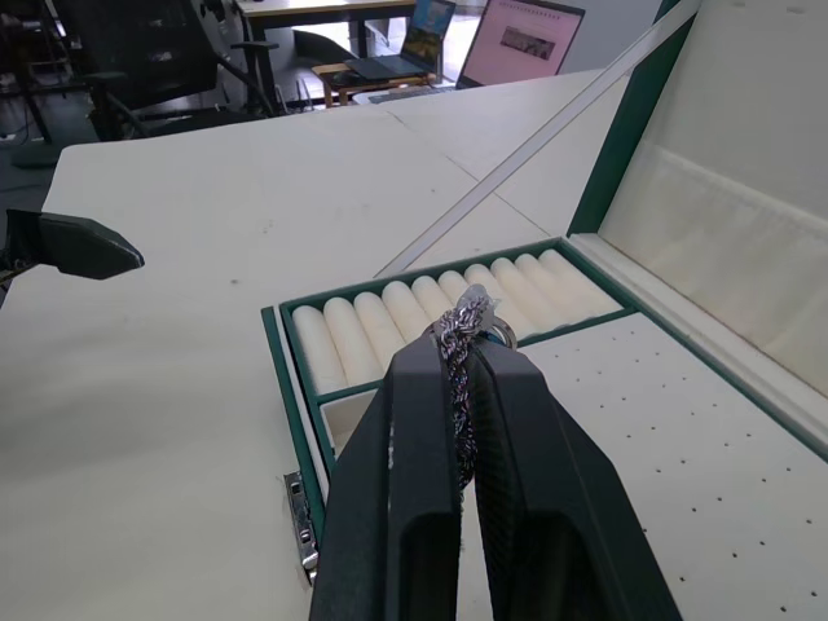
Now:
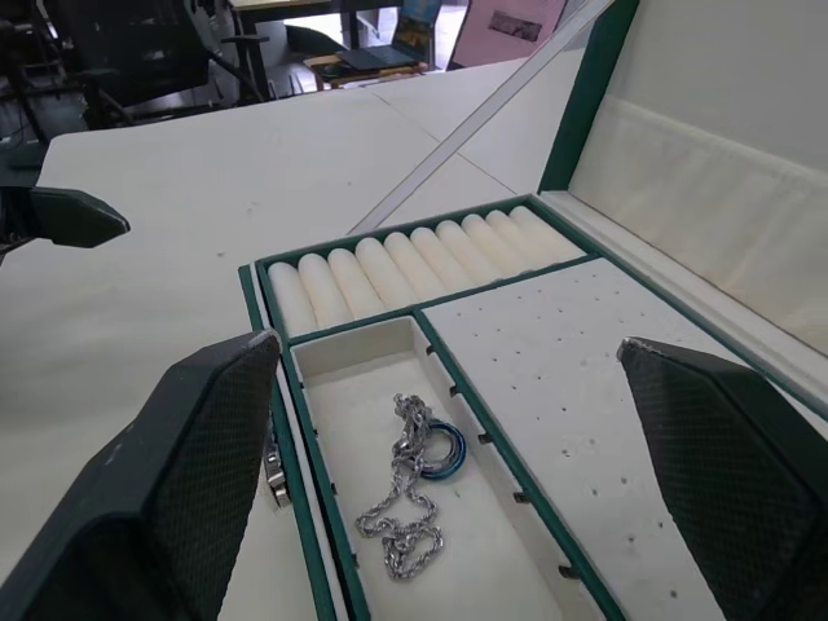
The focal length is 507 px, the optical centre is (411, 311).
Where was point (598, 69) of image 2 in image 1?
[636, 114]
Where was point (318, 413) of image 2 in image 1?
hidden
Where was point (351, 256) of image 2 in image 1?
[378, 301]
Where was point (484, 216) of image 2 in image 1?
[513, 260]
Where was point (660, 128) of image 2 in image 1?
[700, 179]
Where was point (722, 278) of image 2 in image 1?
[764, 340]
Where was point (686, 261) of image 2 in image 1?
[725, 319]
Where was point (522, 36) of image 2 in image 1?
[534, 53]
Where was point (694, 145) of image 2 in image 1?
[737, 200]
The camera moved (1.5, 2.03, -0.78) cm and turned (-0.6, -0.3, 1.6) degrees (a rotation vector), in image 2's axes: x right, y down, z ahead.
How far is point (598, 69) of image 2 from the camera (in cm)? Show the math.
Match in image 1: (636, 114)
Lens distortion: small
Without the rotation = (636, 114) rotated by (0.6, 0.3, -1.6) degrees = (634, 101)
Shift in x = 634 - 598 = 36 px
Pixels from centre = 634 - 411 = 223 px
Depth = (focal length * move right - pixels from centre * move ahead) / shift = (507 * 1.5 - 223 * (-0.78)) / 36 = (760.5 - (-173.94)) / 36 = 934.44 / 36 = 26.0 cm
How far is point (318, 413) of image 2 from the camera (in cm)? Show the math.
Match in image 1: hidden, so can't triangulate
Depth by eye ≈ 18.6 cm
